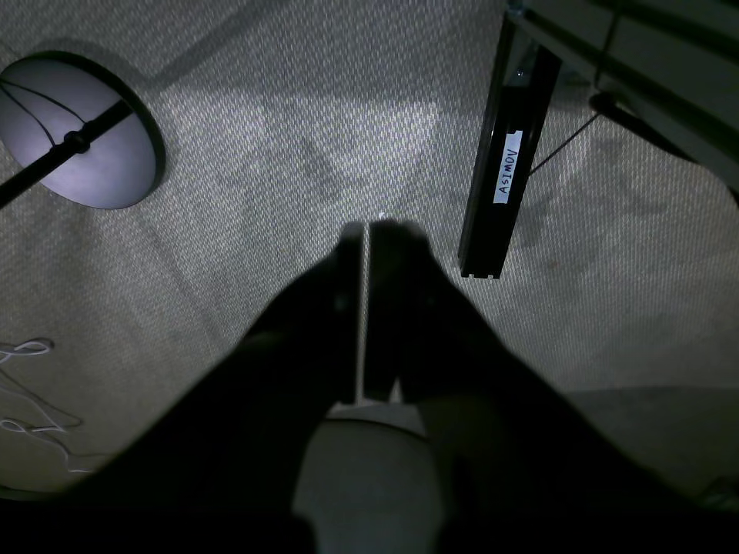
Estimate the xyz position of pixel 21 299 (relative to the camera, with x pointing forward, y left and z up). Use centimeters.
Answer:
(78.7, 64.2, -4.2)

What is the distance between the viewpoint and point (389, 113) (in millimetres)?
550

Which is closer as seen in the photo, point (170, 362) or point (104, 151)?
point (104, 151)

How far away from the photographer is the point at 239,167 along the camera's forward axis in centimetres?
60.7

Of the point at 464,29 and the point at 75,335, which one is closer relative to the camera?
the point at 464,29

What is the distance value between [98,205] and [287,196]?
289 mm

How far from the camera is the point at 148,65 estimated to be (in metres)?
0.54

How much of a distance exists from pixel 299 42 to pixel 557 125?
1.118 ft

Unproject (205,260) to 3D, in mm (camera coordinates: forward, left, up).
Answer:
(708, 273, 27)

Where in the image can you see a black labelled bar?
[506,185]

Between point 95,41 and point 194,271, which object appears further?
point 194,271

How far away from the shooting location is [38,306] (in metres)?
0.79

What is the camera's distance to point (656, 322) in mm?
700

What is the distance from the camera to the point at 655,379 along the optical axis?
77.8 cm

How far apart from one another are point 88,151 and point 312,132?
0.32 m

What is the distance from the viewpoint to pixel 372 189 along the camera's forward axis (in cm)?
61.3

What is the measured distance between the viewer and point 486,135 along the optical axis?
1.793 ft

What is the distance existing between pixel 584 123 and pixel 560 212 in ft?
0.42
